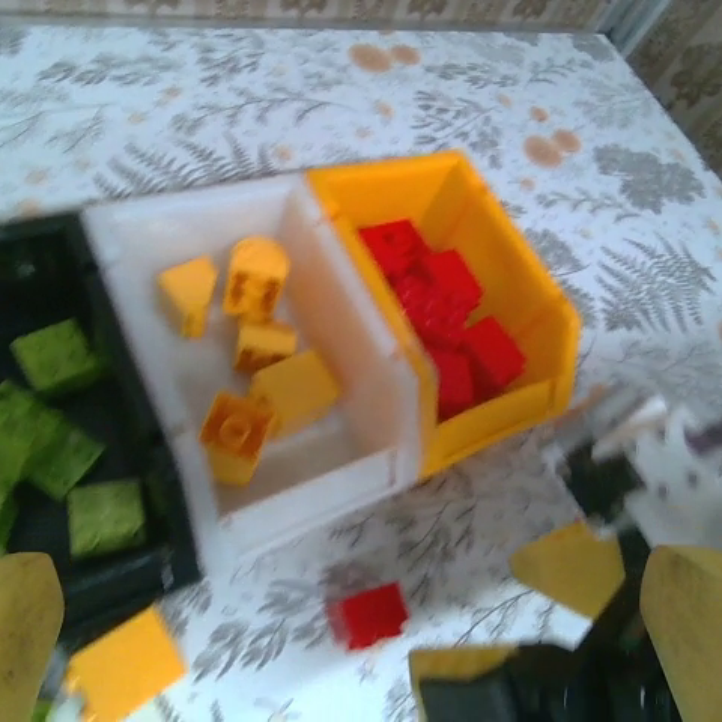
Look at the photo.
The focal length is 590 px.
Taking min over x of the image's centre point and the orange bin at pixel column 515, row 271, which would be picked, the centre or the object?
the centre
After a pan to centre the orange bin at pixel column 515, row 271 that goes twice as far as needed, on which side of centre does the orange bin at pixel column 515, row 271 end up, right or left?
left
